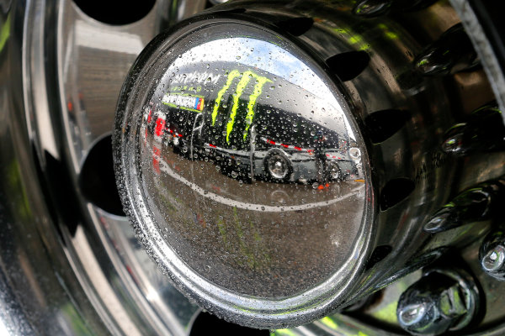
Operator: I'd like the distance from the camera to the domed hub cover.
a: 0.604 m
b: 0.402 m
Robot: a
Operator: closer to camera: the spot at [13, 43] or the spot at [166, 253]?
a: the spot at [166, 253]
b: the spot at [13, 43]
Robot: a
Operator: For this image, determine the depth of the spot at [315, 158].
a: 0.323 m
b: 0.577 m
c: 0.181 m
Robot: b
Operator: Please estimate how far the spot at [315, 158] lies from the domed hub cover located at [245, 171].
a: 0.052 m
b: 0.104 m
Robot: a
